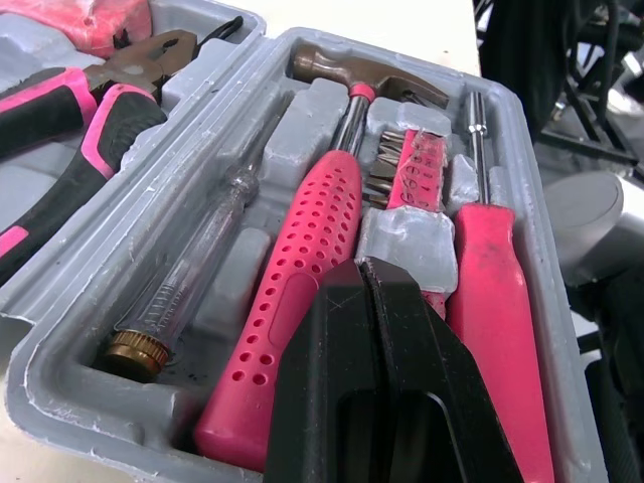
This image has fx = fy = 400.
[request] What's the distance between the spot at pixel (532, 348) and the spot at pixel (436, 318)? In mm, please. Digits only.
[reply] 43
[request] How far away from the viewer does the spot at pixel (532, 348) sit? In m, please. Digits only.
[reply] 0.10
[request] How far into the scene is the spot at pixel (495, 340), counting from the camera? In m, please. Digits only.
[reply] 0.10
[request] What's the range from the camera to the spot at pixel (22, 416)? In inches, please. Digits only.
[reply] 3
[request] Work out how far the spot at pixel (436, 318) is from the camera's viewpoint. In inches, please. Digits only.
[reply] 3
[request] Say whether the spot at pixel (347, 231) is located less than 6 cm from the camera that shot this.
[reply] No
